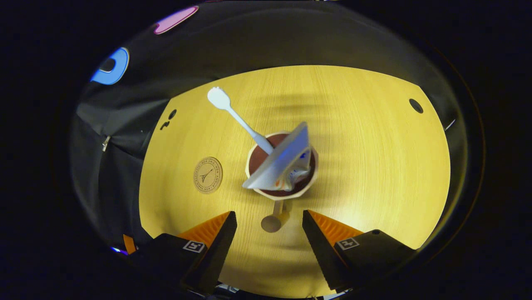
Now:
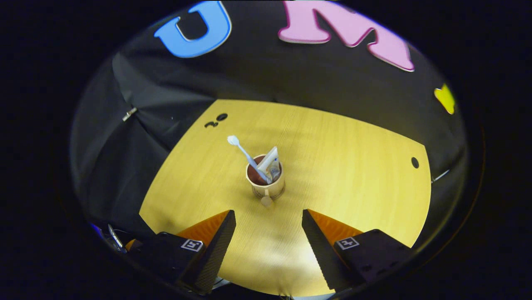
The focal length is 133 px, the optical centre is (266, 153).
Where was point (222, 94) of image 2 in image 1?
[172, 92]
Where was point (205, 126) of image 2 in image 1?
[161, 128]
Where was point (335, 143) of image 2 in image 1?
[284, 100]
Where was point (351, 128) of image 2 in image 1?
[306, 76]
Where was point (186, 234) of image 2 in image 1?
on the gripper
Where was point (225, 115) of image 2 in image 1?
[175, 111]
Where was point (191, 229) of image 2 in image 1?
on the gripper
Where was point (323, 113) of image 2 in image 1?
[268, 71]
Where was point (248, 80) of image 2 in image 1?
[176, 71]
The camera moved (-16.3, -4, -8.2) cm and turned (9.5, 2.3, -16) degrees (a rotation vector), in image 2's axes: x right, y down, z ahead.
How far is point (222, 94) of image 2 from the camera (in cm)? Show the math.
In image 1: (172, 92)
Lens distortion: too large to triangulate
Estimated depth ~ 54.9 cm
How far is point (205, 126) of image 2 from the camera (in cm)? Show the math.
In image 1: (161, 128)
Lens distortion: too large to triangulate
Estimated depth ~ 54.0 cm
